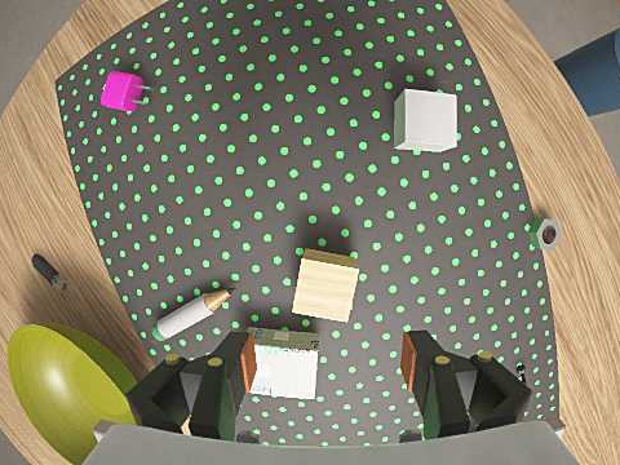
the spot at pixel <354, 443> camera depth - 27.0 cm
Distance (the cube at <425, 120>, the marker at <189, 314>) - 22.4 cm
depth reading for the nut at <549, 237> - 22.9 cm
